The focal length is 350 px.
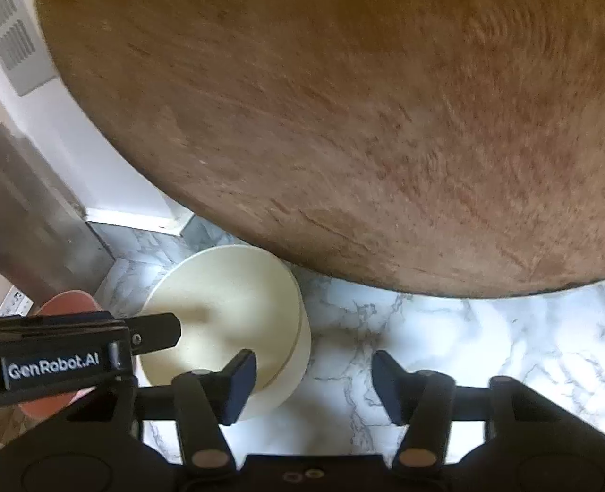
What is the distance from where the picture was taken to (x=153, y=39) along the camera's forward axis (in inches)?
4.86

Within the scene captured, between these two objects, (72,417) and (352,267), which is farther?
(352,267)

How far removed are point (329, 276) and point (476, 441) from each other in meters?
0.164

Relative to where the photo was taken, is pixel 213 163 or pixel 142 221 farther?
pixel 142 221

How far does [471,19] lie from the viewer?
0.091m

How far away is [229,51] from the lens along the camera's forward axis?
0.412 ft

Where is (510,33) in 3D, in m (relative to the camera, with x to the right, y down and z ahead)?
(0.070, -0.075, 0.089)

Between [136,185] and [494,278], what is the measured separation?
0.268 metres

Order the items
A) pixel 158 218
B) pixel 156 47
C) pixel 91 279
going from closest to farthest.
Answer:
pixel 156 47
pixel 158 218
pixel 91 279

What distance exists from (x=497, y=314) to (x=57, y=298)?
0.356 meters

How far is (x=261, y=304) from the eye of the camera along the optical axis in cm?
22.2

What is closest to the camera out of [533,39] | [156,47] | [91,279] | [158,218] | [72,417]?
[72,417]

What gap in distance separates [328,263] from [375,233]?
0.050m

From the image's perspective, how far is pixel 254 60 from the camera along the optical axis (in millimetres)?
128

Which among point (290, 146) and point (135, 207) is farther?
point (135, 207)

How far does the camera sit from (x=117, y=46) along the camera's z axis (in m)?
0.127

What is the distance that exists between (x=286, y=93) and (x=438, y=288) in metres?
0.167

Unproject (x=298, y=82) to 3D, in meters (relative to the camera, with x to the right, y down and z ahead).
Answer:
(-0.002, -0.067, 0.133)

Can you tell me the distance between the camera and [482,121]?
0.123m

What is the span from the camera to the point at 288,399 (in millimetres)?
221

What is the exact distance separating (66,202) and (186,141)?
20.3 cm

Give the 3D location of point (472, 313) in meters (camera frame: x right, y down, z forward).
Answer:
(0.122, 0.047, 0.230)

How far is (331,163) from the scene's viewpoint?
16.6cm
